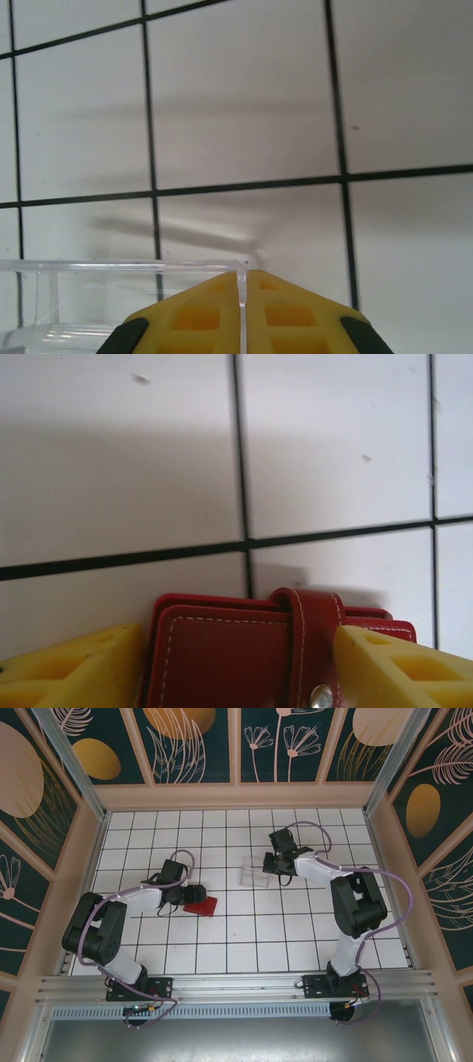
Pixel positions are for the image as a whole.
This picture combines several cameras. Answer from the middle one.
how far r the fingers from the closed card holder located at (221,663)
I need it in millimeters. 11 mm
